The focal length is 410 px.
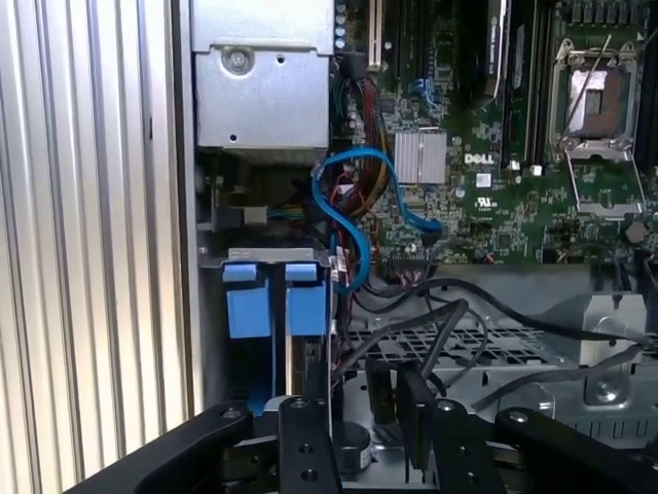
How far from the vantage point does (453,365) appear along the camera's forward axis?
0.296 m

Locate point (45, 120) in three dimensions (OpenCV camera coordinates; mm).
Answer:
(-235, -109, 334)

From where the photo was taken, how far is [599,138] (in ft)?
1.165

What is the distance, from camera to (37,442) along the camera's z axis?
0.364 m

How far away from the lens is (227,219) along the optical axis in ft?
0.738

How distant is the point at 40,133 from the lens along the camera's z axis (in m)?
0.335

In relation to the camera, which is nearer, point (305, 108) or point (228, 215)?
point (305, 108)

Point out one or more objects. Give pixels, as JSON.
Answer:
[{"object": "blue cable", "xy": [356, 235]}]

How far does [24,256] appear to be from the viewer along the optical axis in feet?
1.132

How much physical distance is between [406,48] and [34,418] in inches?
17.98

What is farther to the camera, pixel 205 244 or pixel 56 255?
pixel 56 255

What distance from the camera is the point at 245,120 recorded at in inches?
7.57

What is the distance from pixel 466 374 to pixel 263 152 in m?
0.209

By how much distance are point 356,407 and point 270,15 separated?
24.4 centimetres

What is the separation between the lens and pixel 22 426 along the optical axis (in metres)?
0.361

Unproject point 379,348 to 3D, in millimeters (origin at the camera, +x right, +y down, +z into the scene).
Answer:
(42, 77, 329)

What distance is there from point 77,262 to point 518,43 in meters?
0.413

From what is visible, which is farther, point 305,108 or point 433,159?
point 433,159
